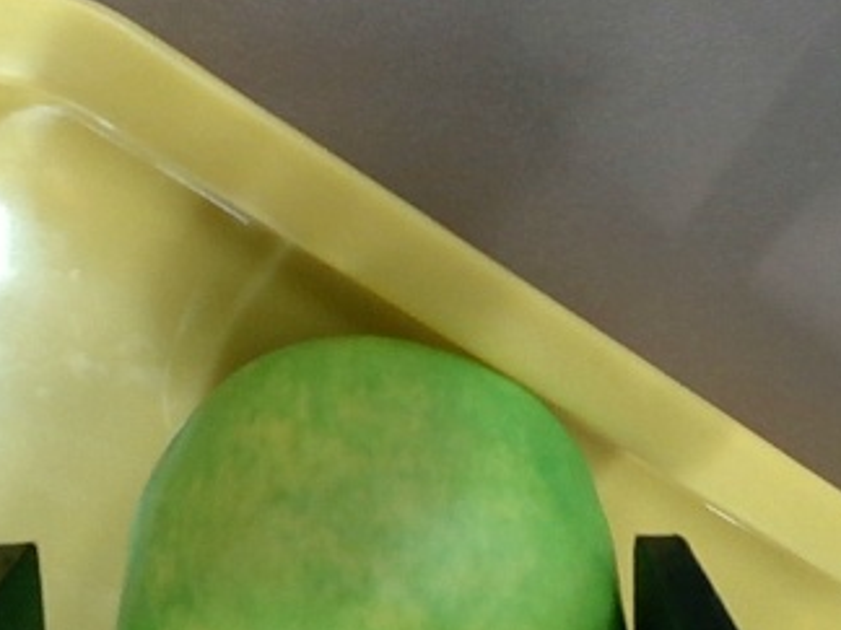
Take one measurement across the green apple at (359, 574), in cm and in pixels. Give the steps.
Actual size ≈ 6.9 cm
Opposite edges: (125, 574), (616, 574)
Size in the image = 616 - 125 = 491 px
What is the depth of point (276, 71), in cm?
17.0
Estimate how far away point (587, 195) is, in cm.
18.3
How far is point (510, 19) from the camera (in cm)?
17.1
